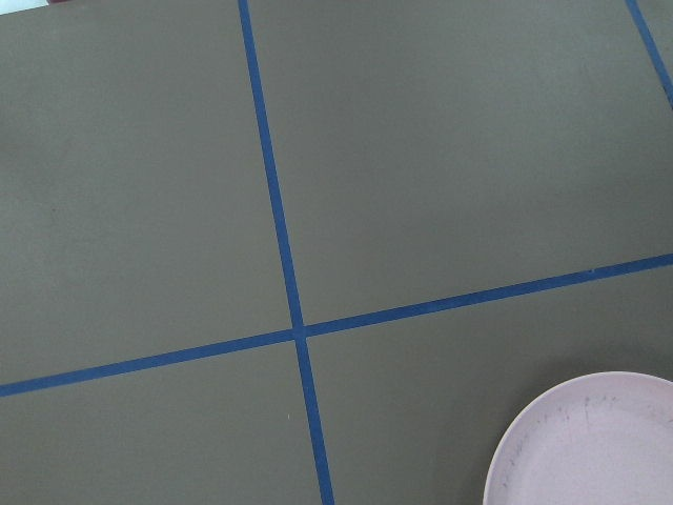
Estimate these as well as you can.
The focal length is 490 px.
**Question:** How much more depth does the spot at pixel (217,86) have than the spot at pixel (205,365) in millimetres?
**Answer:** Approximately 68 mm.

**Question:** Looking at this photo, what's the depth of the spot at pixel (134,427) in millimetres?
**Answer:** Approximately 409 mm.

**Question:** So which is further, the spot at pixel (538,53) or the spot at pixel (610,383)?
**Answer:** The spot at pixel (538,53).

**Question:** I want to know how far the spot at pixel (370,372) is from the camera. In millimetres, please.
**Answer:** Approximately 416 mm.

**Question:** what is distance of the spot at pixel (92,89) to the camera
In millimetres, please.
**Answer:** Approximately 491 mm.

